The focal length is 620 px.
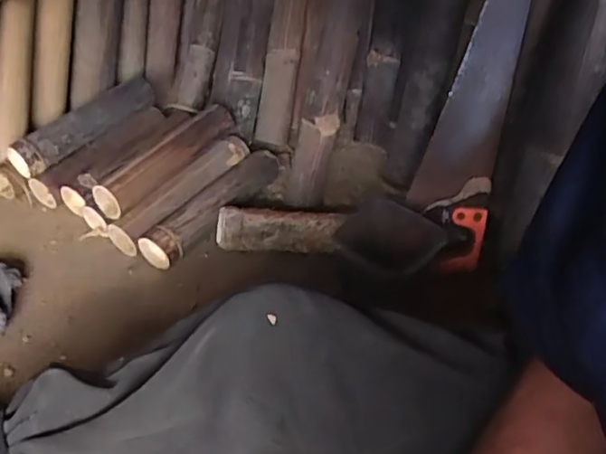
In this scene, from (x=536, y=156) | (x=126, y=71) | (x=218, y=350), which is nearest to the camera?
(x=218, y=350)

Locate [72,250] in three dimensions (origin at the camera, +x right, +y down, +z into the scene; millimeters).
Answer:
(-334, 33, 895)

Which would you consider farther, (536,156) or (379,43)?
(379,43)

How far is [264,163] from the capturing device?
1.008m

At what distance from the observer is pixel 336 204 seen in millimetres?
992

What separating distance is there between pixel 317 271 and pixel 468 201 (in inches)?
9.09

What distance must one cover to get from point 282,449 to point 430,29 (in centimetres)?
59.1

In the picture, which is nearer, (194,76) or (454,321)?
(454,321)

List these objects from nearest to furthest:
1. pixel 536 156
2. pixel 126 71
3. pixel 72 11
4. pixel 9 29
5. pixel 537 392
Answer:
pixel 537 392 < pixel 536 156 < pixel 9 29 < pixel 72 11 < pixel 126 71

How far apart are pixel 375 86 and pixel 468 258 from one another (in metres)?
0.363

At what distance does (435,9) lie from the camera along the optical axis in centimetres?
84.4

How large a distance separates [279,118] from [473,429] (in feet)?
2.456

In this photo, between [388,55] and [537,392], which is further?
[388,55]

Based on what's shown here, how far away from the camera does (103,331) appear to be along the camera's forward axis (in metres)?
0.799

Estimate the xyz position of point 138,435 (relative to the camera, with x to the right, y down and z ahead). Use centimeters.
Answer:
(-14.4, 18.3, 54.2)

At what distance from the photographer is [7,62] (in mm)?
950

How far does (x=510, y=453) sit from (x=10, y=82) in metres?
0.919

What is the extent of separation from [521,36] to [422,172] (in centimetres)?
21.2

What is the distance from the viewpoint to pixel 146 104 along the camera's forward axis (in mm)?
1088

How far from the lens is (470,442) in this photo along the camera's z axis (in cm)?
46.5

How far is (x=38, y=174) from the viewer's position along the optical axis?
94.5 centimetres

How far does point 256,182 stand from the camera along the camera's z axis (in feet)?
3.223

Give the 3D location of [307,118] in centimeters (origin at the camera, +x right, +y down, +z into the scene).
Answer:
(0.7, -15.4, 88.1)
